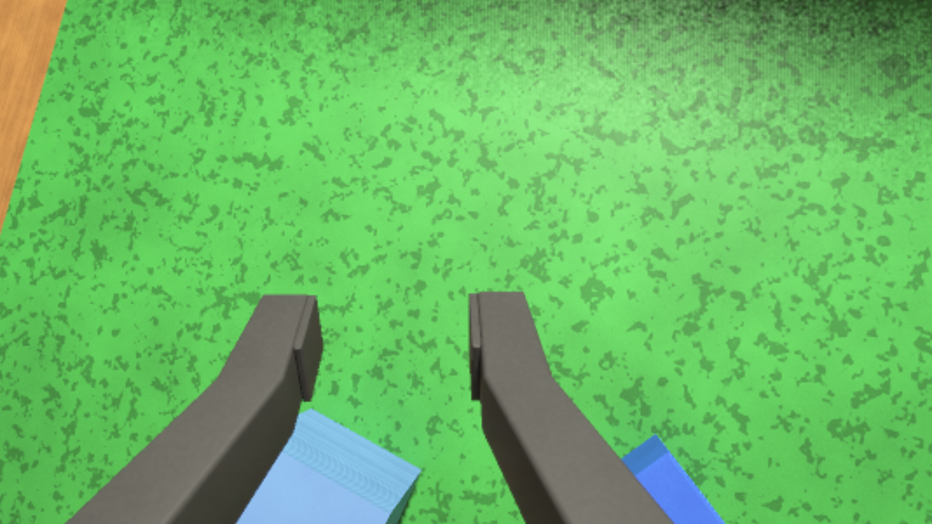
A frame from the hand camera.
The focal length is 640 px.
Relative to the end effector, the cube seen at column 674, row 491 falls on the right.
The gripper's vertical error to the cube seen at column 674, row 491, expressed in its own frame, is 142mm down.
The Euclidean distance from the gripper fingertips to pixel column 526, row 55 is 227mm.
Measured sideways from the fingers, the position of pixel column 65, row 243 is 195mm left.
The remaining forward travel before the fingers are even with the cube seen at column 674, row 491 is 71mm.
